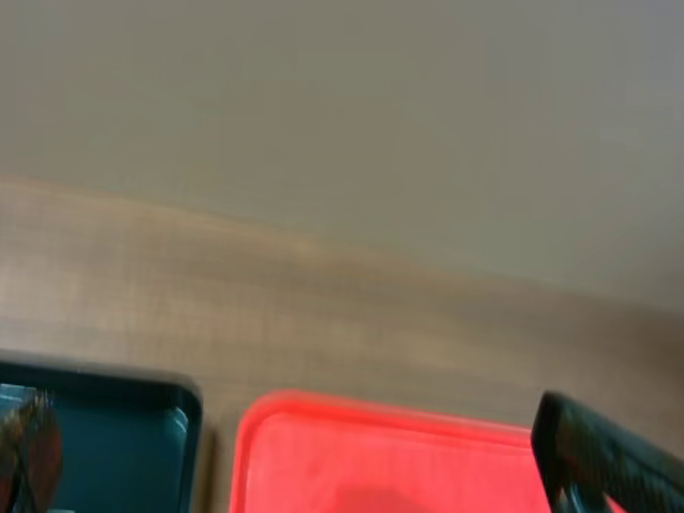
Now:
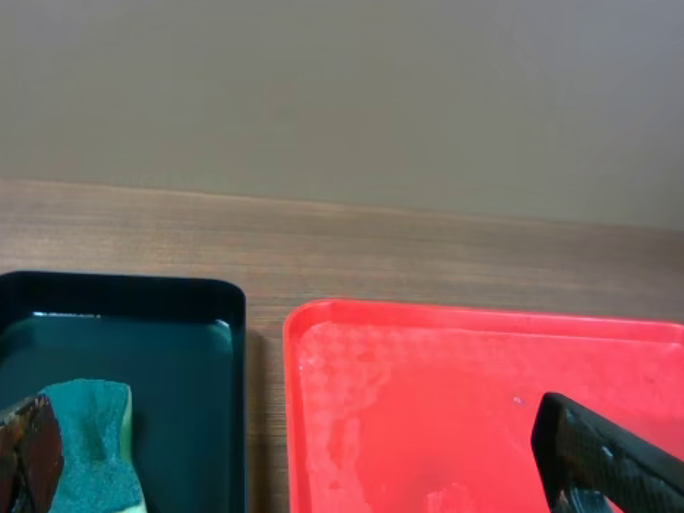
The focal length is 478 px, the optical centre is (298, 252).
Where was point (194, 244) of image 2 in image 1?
[163, 293]
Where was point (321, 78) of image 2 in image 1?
[322, 126]
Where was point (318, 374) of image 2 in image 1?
[264, 491]
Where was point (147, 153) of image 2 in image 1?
[127, 170]
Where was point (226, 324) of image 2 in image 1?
[183, 415]
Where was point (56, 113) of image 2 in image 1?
[31, 118]
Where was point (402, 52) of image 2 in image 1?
[412, 113]
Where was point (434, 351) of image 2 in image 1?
[380, 464]
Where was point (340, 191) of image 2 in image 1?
[324, 233]
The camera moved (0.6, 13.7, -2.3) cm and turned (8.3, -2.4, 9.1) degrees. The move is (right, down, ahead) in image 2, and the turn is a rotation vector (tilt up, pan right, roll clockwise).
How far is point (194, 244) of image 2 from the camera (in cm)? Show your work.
Same point in image 1: (163, 293)
Lens distortion: small
Without the rotation = (163, 293) rotated by (-8.3, 2.4, -9.1) degrees = (195, 383)
Disparity in y = 383 - 244 = 139 px
Pixels from centre = 383 - 252 = 131 px
Depth = (focal length · move down - pixels from centre · move ahead) / disparity = (478 · 13.7 - 131 · (-2.3)) / 139 = (6548.6 - (-301.3)) / 139 = 6849.9 / 139 = 49.3 cm
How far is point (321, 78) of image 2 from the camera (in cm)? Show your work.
Same point in image 1: (322, 126)
Lens distortion: small
Without the rotation = (322, 126) rotated by (-8.3, 2.4, -9.1) degrees = (327, 194)
Disparity in y = 194 - 78 = 116 px
Pixels from centre = 194 - 252 = -58 px
Depth = (focal length · move down - pixels from centre · move ahead) / disparity = (478 · 13.7 - (-58) · (-2.3)) / 116 = (6548.6 - 133.4) / 116 = 6415.2 / 116 = 55.3 cm
